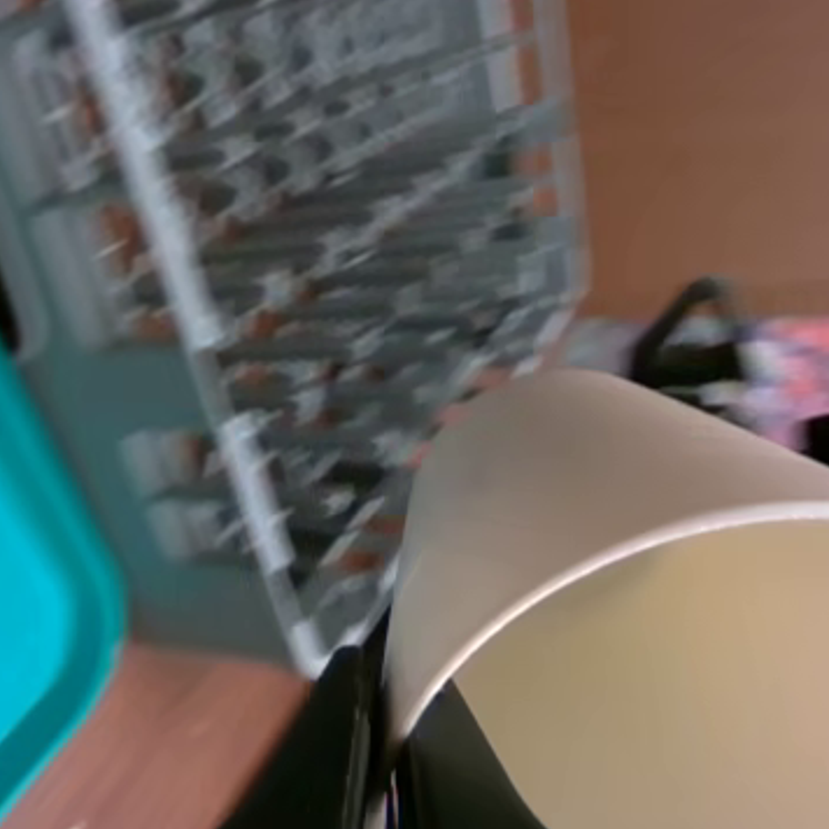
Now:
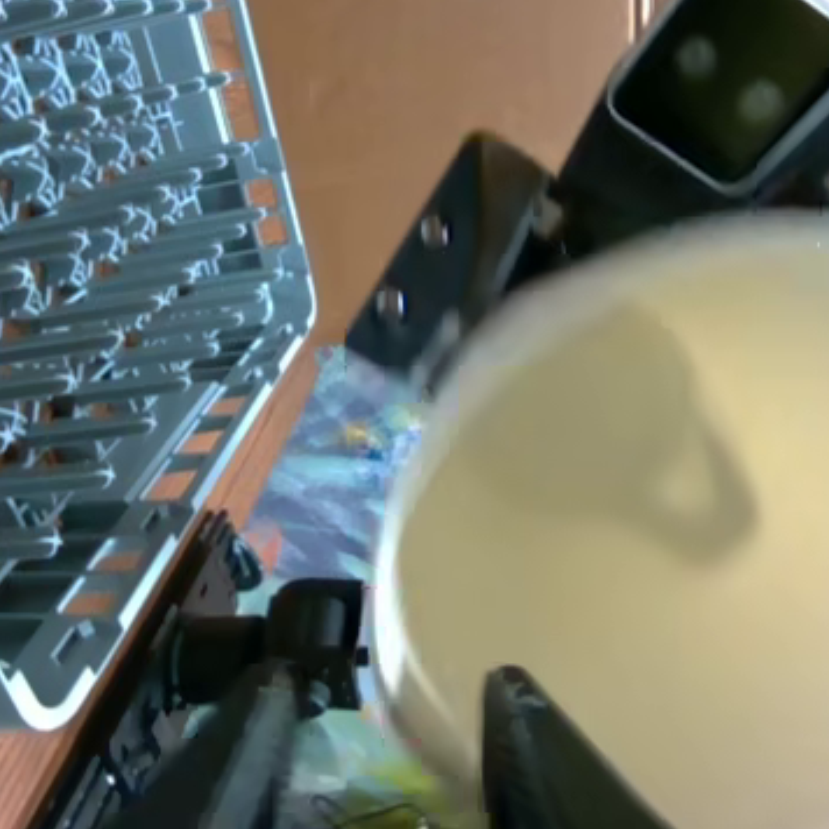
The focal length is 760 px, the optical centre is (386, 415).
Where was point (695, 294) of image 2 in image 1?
moved
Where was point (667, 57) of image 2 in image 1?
moved
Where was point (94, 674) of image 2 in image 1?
[356, 631]
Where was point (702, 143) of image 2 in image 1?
moved
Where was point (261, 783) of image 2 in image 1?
on the gripper
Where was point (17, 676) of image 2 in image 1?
[297, 625]
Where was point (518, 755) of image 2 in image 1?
on the gripper
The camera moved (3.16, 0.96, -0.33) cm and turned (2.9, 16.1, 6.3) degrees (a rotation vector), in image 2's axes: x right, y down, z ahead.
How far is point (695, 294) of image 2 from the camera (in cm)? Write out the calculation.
Match in image 1: it moved, so can't triangulate
Depth: about 11.1 cm
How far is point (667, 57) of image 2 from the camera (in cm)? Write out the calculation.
Match in image 1: it moved, so can't triangulate
Depth: about 17.4 cm
